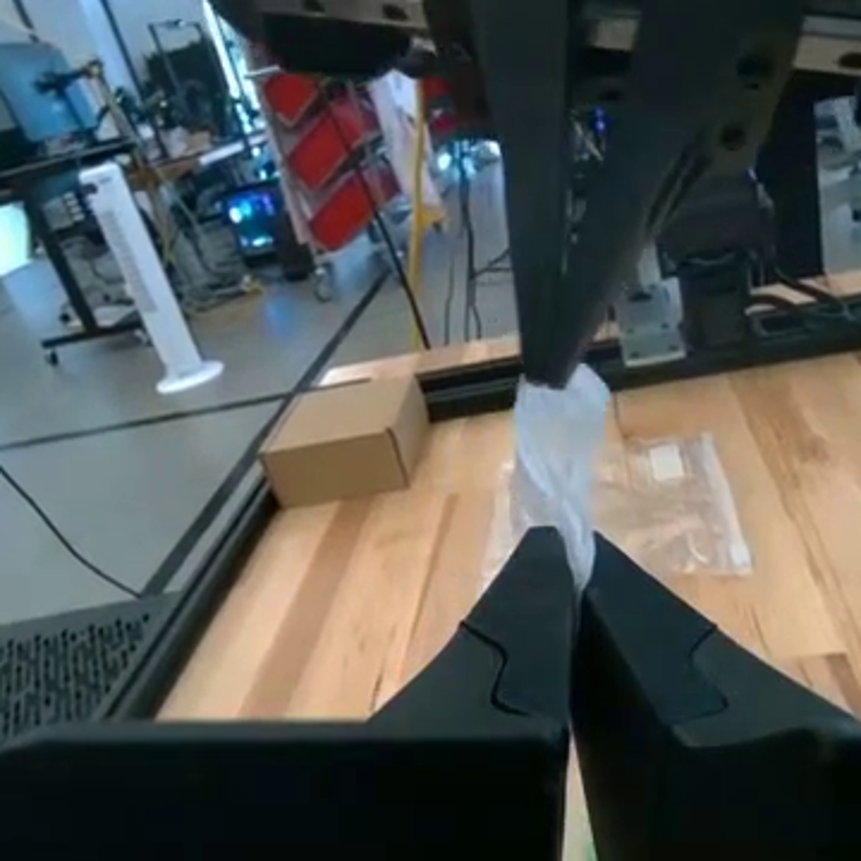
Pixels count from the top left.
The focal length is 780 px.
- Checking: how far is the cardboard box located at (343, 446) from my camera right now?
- The depth is 57 cm.
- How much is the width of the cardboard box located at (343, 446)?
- Around 13 cm across.
